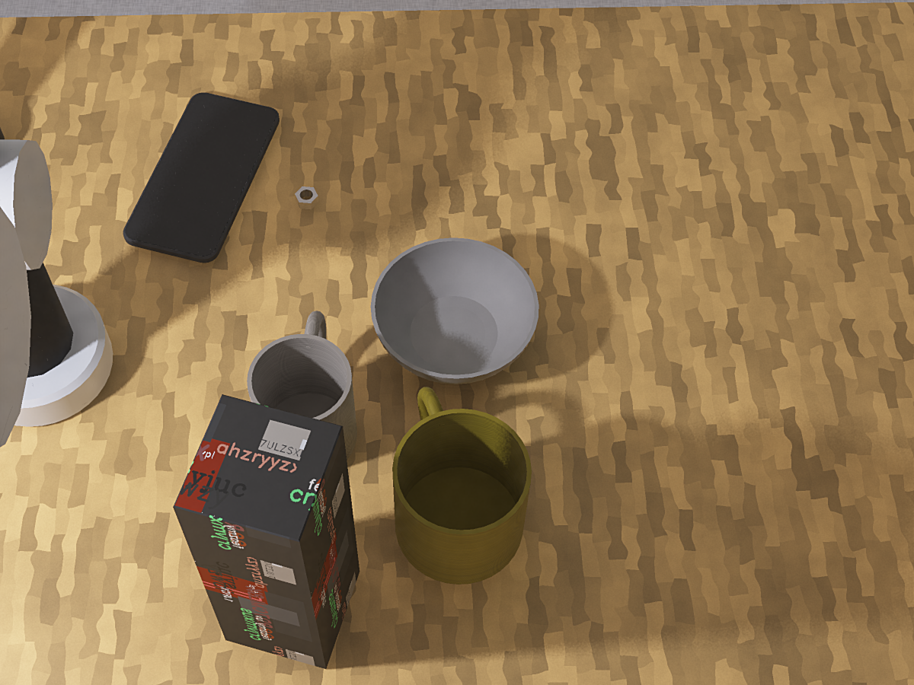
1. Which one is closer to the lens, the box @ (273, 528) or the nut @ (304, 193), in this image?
the box
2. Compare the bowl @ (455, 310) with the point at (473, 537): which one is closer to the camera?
the point at (473, 537)
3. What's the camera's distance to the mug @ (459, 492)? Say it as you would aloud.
ninety-one centimetres
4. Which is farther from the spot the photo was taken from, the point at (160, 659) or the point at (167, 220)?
the point at (167, 220)
